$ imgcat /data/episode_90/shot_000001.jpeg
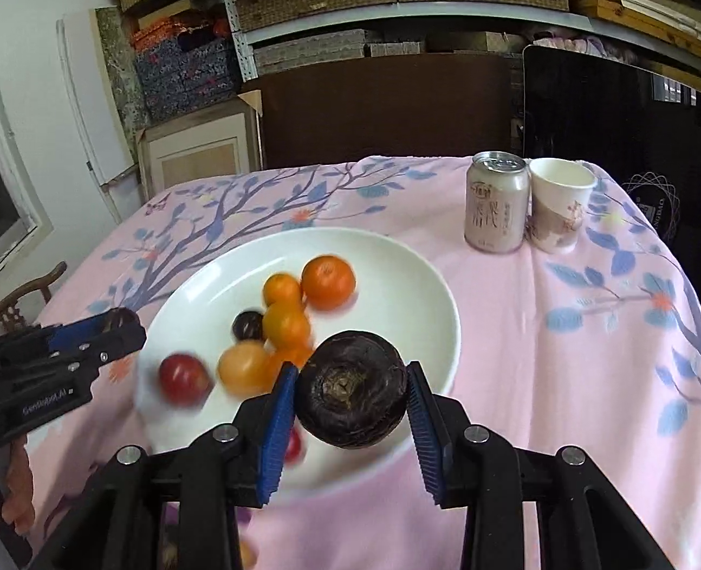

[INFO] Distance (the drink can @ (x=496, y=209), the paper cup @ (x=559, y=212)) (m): 0.065
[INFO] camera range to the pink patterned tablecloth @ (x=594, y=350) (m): 0.203
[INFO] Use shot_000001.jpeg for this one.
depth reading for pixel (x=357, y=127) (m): 0.991
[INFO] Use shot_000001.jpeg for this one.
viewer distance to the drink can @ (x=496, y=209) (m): 0.282
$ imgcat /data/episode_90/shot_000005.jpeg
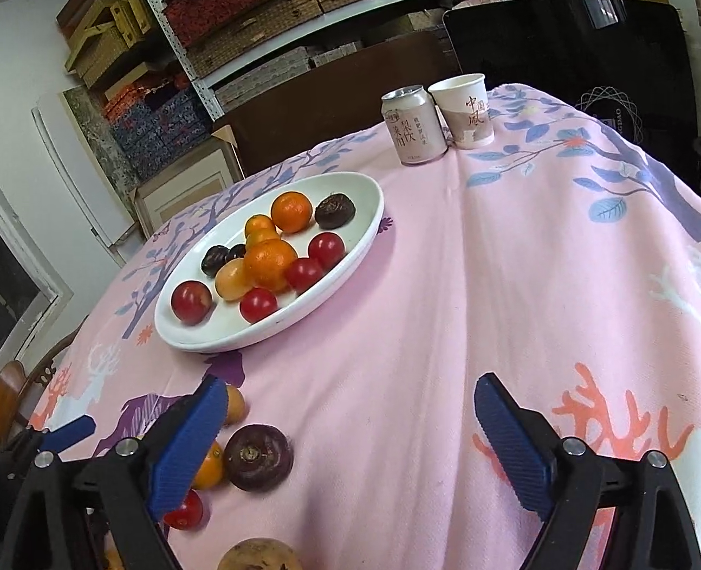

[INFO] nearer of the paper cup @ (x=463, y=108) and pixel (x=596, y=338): pixel (x=596, y=338)
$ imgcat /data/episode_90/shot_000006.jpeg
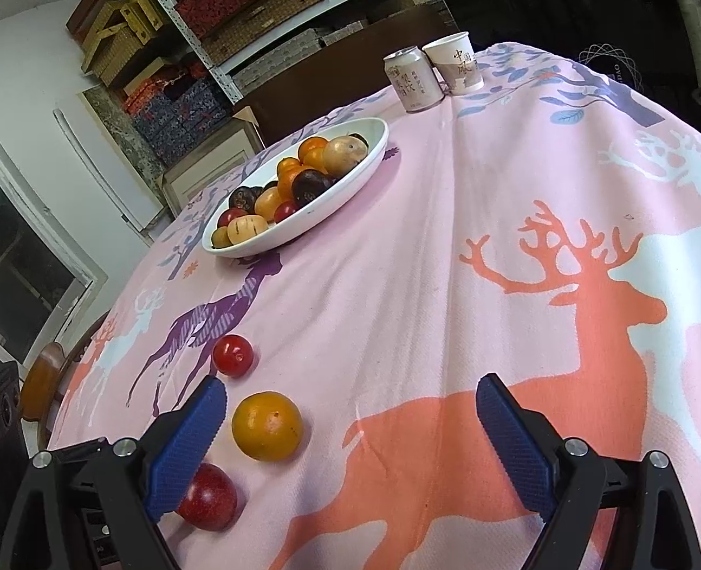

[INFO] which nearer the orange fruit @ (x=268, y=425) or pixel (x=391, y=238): orange fruit @ (x=268, y=425)
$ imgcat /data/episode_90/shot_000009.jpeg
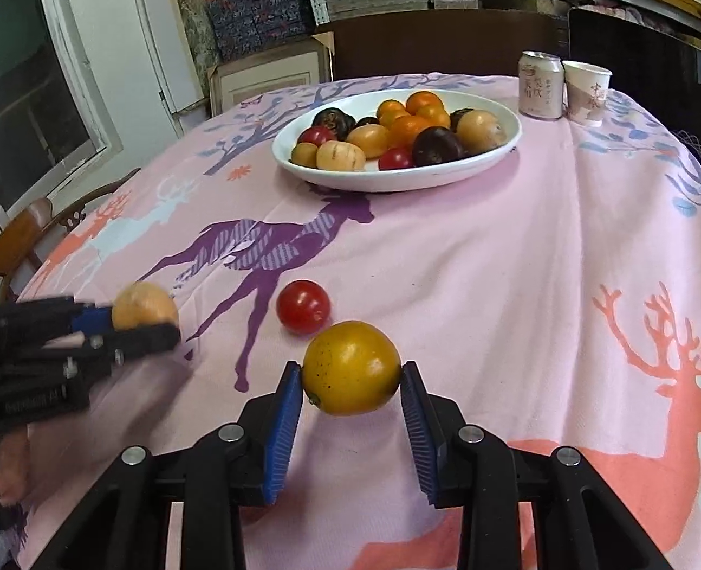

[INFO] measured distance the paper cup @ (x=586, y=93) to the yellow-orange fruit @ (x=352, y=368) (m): 0.450
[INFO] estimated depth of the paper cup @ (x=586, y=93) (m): 0.297
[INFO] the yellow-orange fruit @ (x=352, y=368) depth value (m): 0.114
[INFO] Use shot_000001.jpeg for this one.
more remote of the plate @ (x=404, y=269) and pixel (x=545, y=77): pixel (x=545, y=77)
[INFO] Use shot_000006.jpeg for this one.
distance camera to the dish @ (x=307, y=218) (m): 0.282
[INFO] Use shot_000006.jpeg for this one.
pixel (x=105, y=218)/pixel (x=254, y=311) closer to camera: pixel (x=254, y=311)
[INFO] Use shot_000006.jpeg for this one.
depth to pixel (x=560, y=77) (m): 0.268
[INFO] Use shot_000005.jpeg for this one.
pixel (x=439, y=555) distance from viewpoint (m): 0.101
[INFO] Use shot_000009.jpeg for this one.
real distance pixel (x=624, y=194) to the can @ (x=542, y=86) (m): 0.210
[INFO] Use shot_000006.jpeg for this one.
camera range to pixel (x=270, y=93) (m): 1.132
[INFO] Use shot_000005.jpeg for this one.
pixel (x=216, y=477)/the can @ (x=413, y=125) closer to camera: pixel (x=216, y=477)
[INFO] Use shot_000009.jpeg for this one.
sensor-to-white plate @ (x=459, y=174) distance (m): 0.236
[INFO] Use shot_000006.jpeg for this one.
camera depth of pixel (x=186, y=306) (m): 0.358
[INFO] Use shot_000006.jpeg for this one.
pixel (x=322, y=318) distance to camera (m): 0.222
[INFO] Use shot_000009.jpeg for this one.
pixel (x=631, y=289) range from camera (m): 0.150
